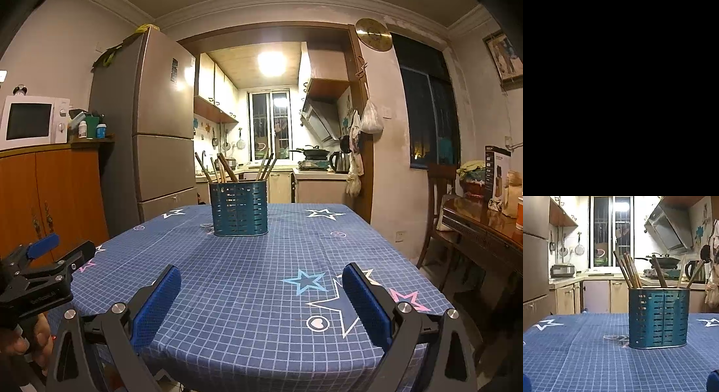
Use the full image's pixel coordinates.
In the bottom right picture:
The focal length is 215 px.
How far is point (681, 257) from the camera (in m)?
2.554
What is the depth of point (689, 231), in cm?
221.4
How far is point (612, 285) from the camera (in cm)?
313.5
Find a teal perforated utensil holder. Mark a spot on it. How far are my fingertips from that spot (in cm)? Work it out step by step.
Where the fingertips would meet: pixel (619, 371), depth ≈ 13.1 cm
Teal perforated utensil holder: pixel (658, 318), depth ≈ 48.4 cm
Ahead = object depth - fingertip depth = 48.4 - 13.1 = 35.3 cm
Right of the fingertips ≈ 9.0 cm
Down from the fingertips ≈ -2.9 cm
Distance = √(ahead² + right² + down²) = √(35.3² + 9.0² + (-2.9)²) = 36.5 cm
